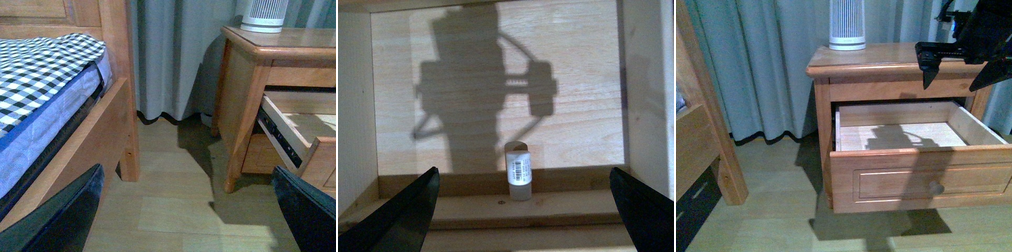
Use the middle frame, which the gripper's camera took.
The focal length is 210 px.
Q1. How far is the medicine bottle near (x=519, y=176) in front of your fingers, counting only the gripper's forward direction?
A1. ~10.7 cm

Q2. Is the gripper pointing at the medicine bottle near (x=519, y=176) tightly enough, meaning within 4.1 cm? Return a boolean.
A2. false

